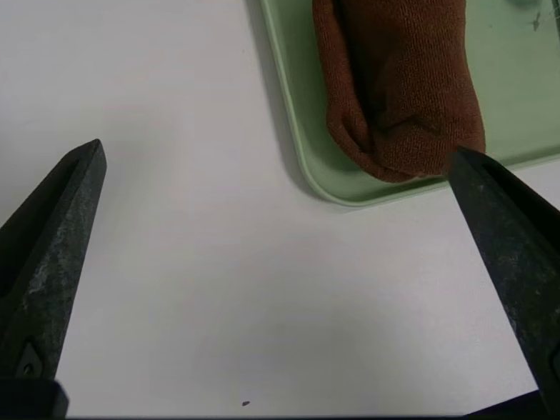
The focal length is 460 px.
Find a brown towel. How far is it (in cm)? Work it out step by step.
Pixel: (403, 114)
Edge pixels: (322, 69), (464, 50)
Span in the image = √((464 - 322)² + (69 - 50)²) = 143 px
Physical span ≈ 7.2 cm
Depth = focal length · physical span / span in the image = 460 · 7.2 / 143 = 23.2 cm
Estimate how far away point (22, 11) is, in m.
0.27
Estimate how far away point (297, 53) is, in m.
0.29
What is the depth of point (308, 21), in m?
0.29
